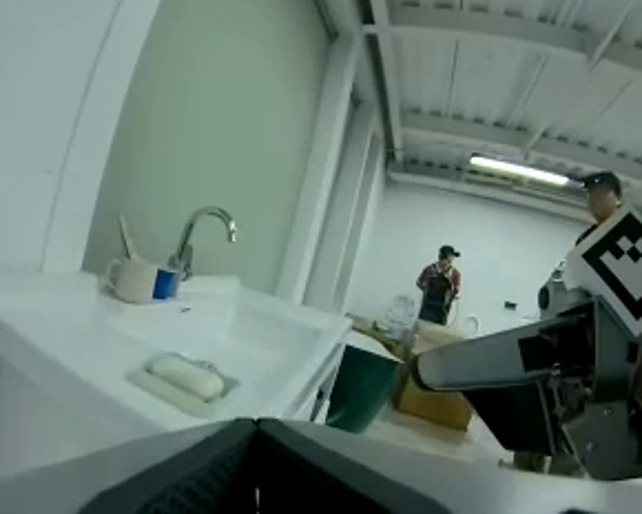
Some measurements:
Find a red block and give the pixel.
I can't answer that: there isn't a red block in the photo.
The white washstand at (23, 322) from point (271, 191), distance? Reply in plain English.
Taking depth into account, the white washstand at (23, 322) and point (271, 191) are 151.1 centimeters apart.
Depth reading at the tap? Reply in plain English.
The tap sits 85.0 centimeters from the camera.
